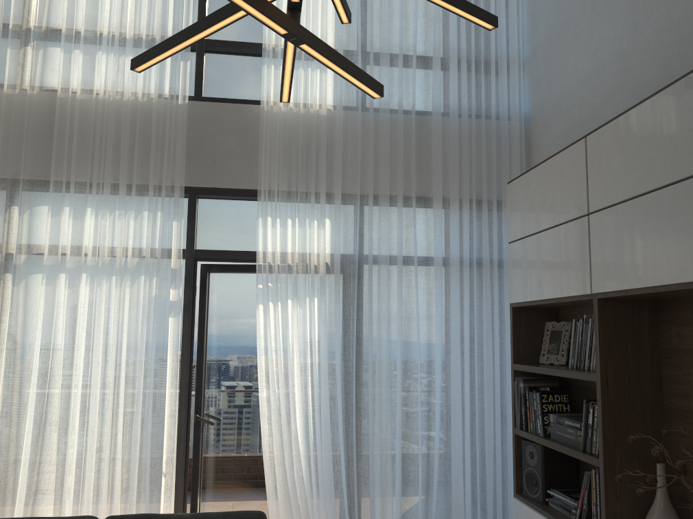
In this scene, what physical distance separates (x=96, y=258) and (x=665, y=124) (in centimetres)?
329

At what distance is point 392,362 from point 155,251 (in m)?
1.75

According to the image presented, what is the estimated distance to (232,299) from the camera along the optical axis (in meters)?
4.43

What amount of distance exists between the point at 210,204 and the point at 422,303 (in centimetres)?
165

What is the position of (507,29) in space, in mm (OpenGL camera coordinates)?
(1207, 1729, -4559)

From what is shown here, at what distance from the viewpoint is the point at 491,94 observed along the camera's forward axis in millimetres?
4422

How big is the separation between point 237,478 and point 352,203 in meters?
2.09

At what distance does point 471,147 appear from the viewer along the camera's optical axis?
14.4 ft

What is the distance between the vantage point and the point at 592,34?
3.63 meters

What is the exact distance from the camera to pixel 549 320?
3.90m

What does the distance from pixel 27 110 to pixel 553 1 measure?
3573 mm

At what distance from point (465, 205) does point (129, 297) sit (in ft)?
7.68

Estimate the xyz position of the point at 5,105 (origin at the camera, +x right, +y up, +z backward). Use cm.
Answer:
(-220, 100, -393)

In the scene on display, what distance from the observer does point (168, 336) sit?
390cm

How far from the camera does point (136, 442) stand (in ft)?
12.4

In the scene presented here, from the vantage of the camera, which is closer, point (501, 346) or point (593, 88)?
point (593, 88)

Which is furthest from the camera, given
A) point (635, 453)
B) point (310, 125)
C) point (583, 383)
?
point (310, 125)

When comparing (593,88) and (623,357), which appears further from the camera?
(593,88)

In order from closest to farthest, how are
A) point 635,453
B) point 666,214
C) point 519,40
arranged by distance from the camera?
point 666,214, point 635,453, point 519,40

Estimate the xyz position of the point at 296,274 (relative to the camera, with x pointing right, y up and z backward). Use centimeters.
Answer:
(-34, -10, -416)

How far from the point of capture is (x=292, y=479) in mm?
3691

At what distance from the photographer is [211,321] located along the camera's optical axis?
4410 mm
